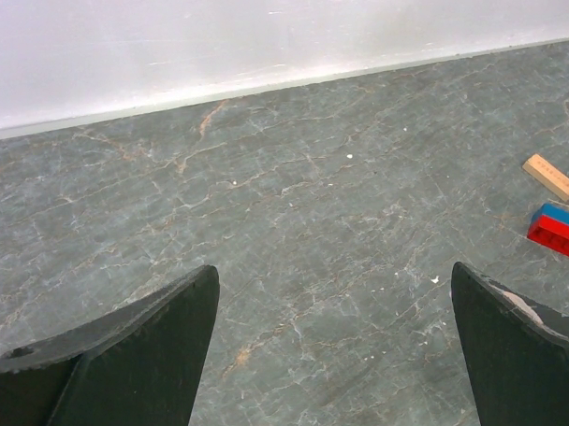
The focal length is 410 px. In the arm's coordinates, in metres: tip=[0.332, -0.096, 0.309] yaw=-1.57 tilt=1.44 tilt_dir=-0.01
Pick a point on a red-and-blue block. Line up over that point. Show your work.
Red-and-blue block: at (559, 231)
Spot straight below the gripper: (318, 401)
Offset right in the image ≈ 0.283 m
Offset up in the image ≈ 0.184 m
Image right, in the arm's axes = (cos(yaw), sin(yaw)) = (cos(-1.57), sin(-1.57)) = (0.001, -1.000)
Image up, in the arm's axes = (-sin(yaw), cos(yaw)) = (1.000, 0.001)
Move = offset right × image right + offset up × image up = 0.283 × (0.001, -1.000) + 0.184 × (1.000, 0.001) = (0.184, -0.283) m
Target = tip + move = (0.332, -0.096) + (0.184, -0.283) = (0.516, -0.379) m
Distance to move = √(0.184² + (-0.283)²) = 0.338 m
Lined up before the move (within 0.02 m)? 0.338 ≥ 0.02, so no
